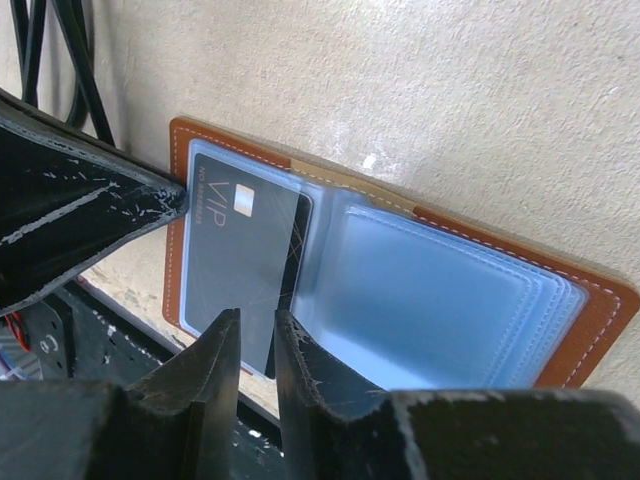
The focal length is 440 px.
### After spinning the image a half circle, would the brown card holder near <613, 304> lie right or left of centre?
Left

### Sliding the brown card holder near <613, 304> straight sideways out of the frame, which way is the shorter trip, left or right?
Right

